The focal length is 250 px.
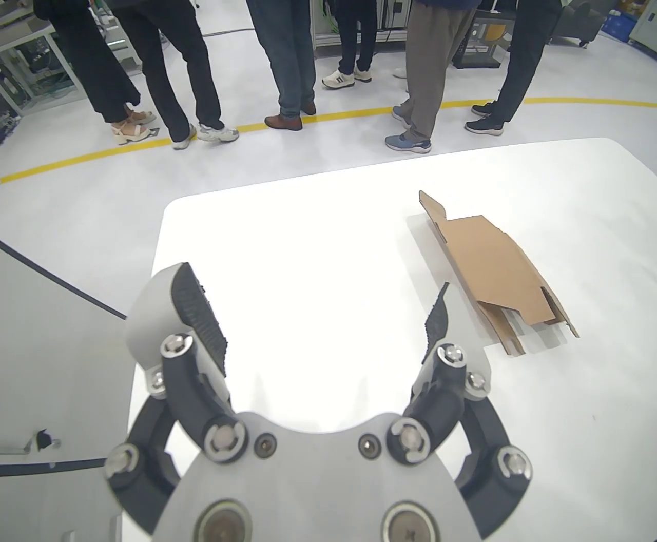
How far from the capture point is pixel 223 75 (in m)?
2.212

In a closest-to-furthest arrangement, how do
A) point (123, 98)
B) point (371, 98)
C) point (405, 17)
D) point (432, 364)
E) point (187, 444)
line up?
1. point (432, 364)
2. point (187, 444)
3. point (123, 98)
4. point (371, 98)
5. point (405, 17)

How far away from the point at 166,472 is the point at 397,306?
0.288 meters

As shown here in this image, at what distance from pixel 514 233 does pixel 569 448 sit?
11.29 inches

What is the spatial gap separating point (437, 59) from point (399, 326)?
1362 mm

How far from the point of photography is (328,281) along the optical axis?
0.339m

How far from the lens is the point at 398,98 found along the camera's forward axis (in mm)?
1859

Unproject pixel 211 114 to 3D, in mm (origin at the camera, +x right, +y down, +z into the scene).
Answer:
(-671, -982, 1465)

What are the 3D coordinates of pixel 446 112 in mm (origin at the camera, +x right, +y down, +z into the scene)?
(925, -1192, 1748)

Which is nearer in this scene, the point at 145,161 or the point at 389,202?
the point at 389,202

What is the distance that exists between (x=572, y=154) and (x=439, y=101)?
1.019 meters

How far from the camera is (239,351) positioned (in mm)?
291

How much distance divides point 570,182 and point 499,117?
1.548 m

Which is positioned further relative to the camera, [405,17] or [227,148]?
[405,17]

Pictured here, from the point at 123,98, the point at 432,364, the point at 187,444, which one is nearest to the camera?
the point at 432,364

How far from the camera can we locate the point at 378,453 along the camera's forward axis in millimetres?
57

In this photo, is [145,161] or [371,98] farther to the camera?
[371,98]

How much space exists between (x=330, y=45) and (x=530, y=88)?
6.244ft

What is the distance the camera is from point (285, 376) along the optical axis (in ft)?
0.902

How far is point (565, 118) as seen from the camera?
1705 millimetres

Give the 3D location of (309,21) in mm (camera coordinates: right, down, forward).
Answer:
(-67, -1445, 1317)

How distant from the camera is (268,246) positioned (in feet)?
1.229

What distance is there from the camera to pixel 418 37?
3.305 ft
